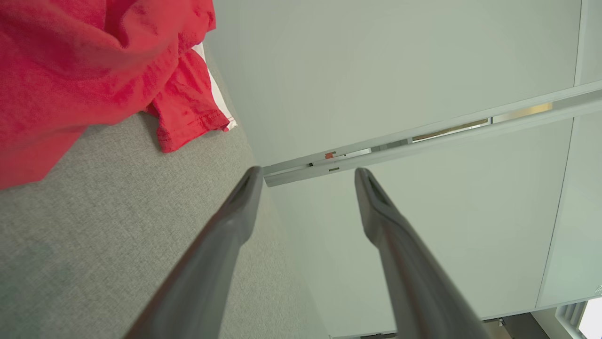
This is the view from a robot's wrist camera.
(1) Which is nearer to the camera, would you say: point (239, 228) or point (78, 288)?
Solution: Point (239, 228)
(2) Now find how far point (361, 243) is from point (78, 288).
Solution: About 85.6 cm
(3) Guess how far point (521, 309) is from the lens.
Solution: About 92.6 cm
